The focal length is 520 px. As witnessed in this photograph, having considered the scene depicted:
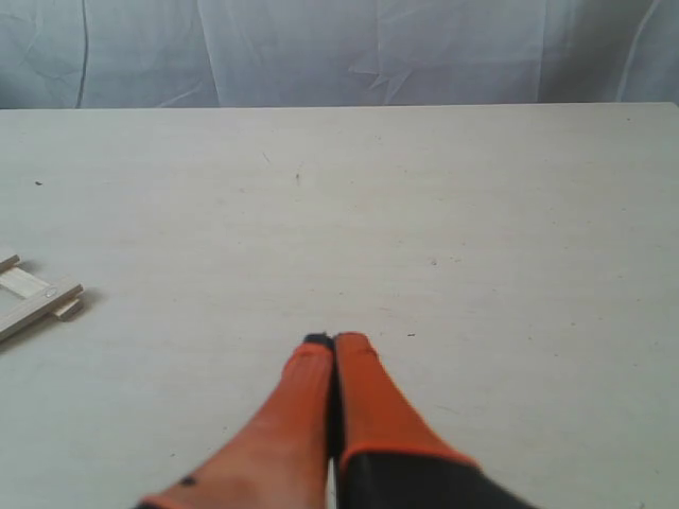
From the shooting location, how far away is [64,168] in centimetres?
56.5

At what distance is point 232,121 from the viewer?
2.130 ft

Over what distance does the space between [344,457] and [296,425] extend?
19 millimetres

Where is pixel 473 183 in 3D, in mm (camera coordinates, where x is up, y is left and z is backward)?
(47, -132, -508)

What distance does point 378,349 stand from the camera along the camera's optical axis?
344mm

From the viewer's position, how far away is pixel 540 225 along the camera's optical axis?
448mm

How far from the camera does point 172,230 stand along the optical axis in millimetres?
462

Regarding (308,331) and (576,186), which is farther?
(576,186)

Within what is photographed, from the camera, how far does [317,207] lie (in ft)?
1.59

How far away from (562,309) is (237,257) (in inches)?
9.82

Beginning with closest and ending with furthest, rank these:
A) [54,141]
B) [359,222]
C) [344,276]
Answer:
1. [344,276]
2. [359,222]
3. [54,141]

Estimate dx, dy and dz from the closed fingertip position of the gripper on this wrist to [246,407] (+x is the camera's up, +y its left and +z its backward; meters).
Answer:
(-0.072, 0.054, -0.191)

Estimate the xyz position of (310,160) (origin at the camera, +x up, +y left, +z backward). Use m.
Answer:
(0.077, 0.030, -0.558)

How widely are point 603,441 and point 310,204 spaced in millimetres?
299

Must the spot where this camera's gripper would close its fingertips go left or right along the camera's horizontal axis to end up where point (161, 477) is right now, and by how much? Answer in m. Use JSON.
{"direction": "left", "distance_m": 0.092}

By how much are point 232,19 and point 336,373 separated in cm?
72.6

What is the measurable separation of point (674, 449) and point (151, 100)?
784 mm

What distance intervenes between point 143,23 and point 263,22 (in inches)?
6.83

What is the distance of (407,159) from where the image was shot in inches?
21.76

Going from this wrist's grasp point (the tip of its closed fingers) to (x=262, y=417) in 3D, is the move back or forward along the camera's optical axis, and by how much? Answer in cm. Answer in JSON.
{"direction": "back", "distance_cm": 3.9}

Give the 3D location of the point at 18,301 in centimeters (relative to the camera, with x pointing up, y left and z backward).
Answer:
(-5.2, 23.9, -39.5)

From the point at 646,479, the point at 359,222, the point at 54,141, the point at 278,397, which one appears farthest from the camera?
the point at 54,141

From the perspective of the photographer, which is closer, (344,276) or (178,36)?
(344,276)

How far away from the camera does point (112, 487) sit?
275 mm

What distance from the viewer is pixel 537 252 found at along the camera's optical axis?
1.376 ft

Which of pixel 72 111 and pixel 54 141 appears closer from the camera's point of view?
pixel 54 141

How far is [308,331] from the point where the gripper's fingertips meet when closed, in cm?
24.2
